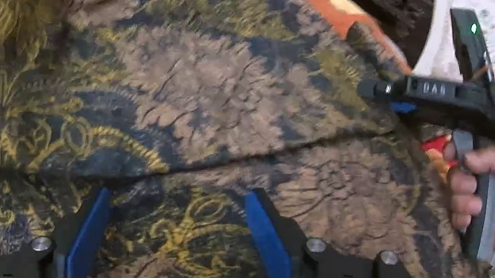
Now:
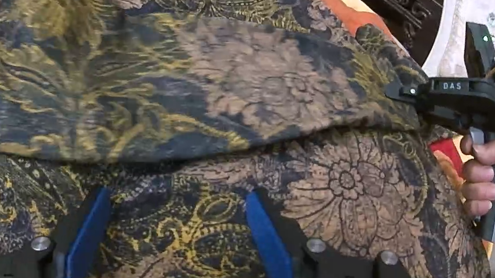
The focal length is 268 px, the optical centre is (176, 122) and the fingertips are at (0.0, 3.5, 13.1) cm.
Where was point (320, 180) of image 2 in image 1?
[308, 181]
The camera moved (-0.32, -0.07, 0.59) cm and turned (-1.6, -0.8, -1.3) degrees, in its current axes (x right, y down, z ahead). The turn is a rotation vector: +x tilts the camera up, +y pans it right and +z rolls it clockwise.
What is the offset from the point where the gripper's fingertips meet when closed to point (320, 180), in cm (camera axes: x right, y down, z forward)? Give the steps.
Same point in image 1: (308, 181)
Lens distortion: too large to triangulate
Depth by eye: about 13.5 cm
Right of the camera: about 8.2 cm
Down from the camera: about 3.4 cm
From the fingertips = (right, down, depth) - fingertips = (8.2, 3.4, 13.5) - (0.0, 3.5, 13.1) = (8.2, -0.1, 0.4) cm
If I closed now, would that point be between the fingertips? no
